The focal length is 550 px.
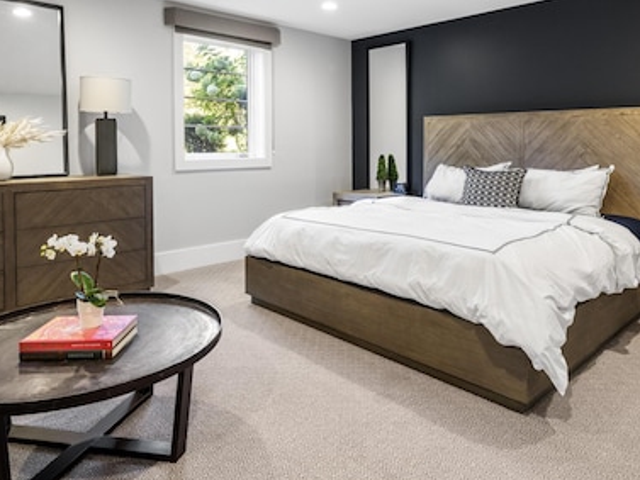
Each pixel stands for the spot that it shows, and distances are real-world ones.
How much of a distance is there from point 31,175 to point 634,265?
4.18 meters

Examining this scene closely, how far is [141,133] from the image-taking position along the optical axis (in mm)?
4833

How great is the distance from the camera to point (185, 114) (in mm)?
5327

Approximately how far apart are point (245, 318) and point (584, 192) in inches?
102

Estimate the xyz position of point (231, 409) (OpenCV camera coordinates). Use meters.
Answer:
(-0.39, 0.76, 2.51)

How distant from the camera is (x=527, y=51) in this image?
480 centimetres

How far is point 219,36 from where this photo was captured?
5224 millimetres

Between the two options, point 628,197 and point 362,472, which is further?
point 628,197

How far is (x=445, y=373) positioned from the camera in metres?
2.74

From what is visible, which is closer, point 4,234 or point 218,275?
point 4,234

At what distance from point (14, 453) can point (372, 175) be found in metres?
4.82

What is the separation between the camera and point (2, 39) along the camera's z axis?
3.98 m

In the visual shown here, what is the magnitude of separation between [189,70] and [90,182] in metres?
1.83

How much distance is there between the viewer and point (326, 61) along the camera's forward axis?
6191 mm

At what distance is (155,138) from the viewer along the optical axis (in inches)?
194

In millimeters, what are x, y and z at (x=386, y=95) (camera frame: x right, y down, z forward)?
(744, -1613, 6095)

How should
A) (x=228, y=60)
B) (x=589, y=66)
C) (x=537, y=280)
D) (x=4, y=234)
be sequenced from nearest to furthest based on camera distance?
(x=537, y=280) < (x=4, y=234) < (x=589, y=66) < (x=228, y=60)

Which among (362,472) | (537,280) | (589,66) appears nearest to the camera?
(362,472)

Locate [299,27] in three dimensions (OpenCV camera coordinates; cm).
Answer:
(-21, -225, 581)

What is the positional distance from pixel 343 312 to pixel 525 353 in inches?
47.4

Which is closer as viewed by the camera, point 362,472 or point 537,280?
point 362,472

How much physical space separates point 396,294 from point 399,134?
11.3 feet

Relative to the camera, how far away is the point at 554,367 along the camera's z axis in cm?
228
